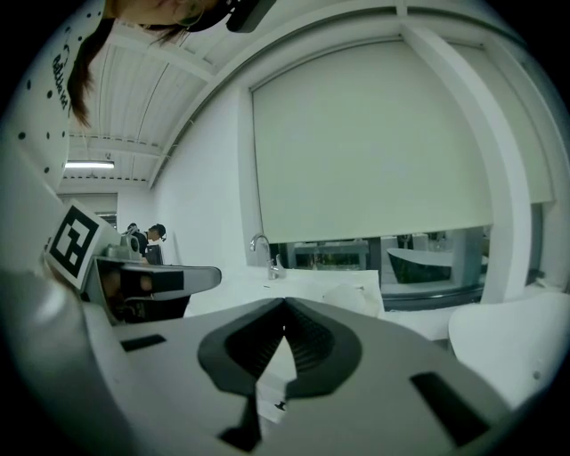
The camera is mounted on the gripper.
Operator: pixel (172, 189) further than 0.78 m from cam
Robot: yes
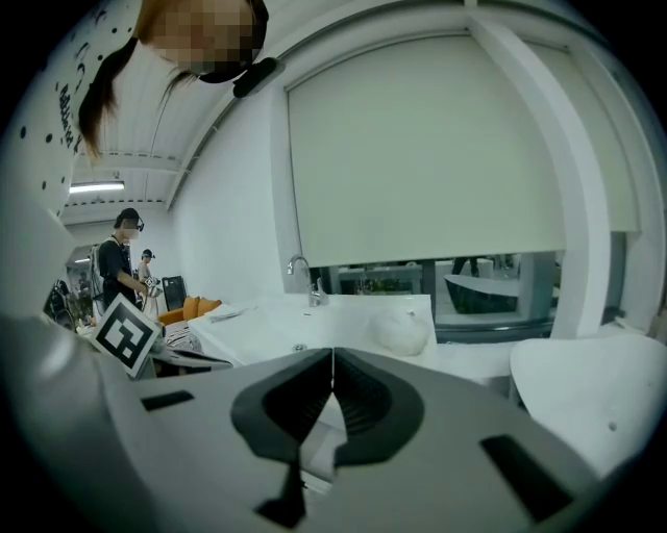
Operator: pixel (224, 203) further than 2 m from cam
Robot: no
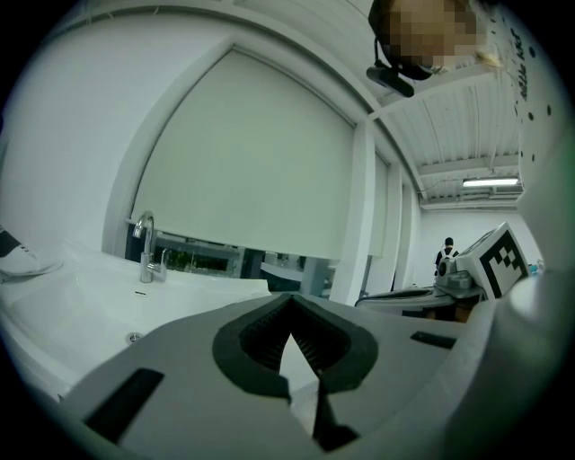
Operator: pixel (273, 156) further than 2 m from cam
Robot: no
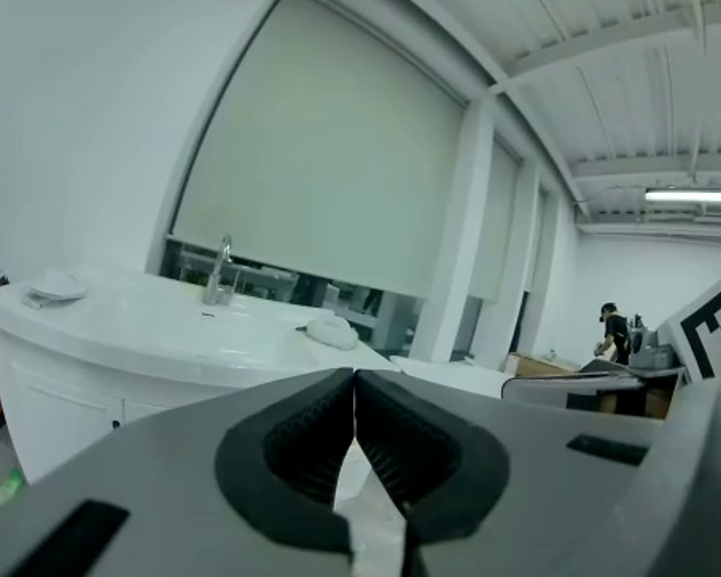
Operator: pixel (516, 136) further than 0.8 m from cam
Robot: yes
